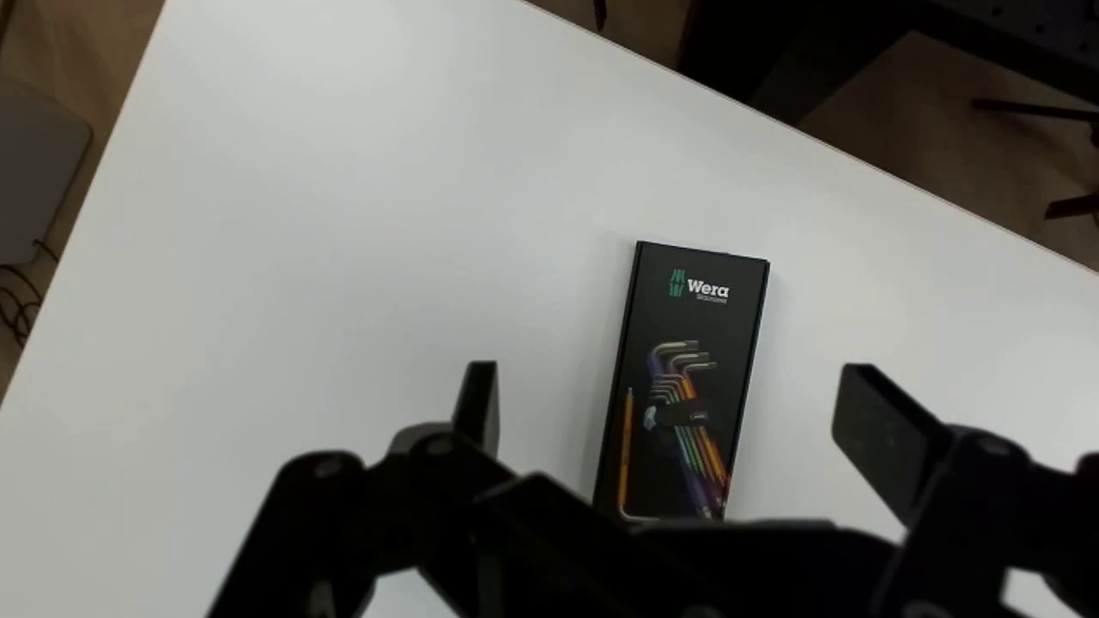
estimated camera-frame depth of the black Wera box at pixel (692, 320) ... 18 inches
